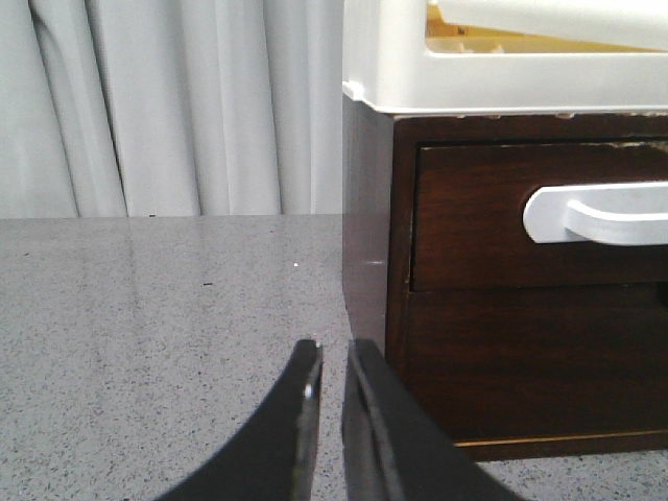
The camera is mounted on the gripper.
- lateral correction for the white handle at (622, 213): Right.
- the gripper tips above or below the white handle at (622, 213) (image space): Below.
